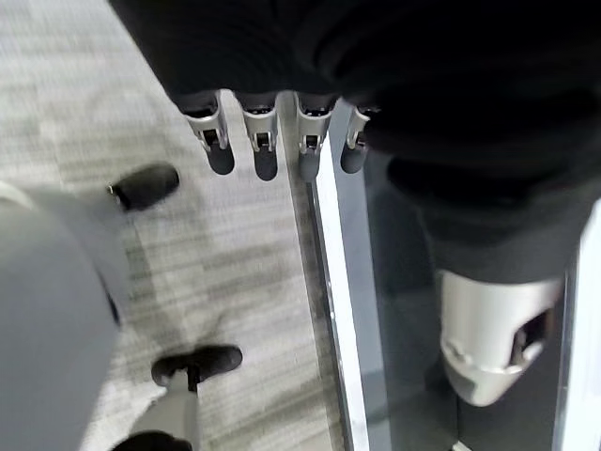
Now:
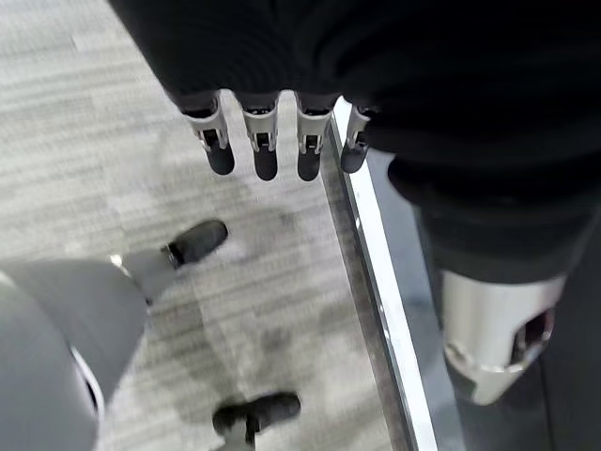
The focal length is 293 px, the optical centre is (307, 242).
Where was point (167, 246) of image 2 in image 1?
[110, 187]
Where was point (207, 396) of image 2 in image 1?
[146, 346]
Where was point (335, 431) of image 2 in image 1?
[274, 382]
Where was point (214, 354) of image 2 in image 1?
[157, 305]
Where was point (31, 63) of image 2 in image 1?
out of view
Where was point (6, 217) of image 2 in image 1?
out of view
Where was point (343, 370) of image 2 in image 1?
[286, 326]
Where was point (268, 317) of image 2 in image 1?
[216, 271]
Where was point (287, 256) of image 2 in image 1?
[241, 212]
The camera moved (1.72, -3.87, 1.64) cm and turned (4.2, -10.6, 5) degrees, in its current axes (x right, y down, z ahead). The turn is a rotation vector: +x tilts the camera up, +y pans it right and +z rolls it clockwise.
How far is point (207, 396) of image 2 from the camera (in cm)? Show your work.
Same point in image 1: (146, 346)
Lens distortion: small
Corrected for the turn = (146, 346) rotated by (-4.2, 10.6, -5) degrees = (217, 373)
Disparity in y = 373 - 396 = -23 px
Pixels from centre = 373 - 242 = 131 px
Depth = (focal length * move down - pixels from centre * move ahead) / disparity = (293 * (-3.87) - 131 * 1.64) / (-23) = (-1133.91 - 214.84) / (-23) = -1348.75 / (-23) = 58.6 cm
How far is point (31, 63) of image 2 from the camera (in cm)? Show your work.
Same point in image 1: out of view, so can't triangulate
Depth: about 51.1 cm
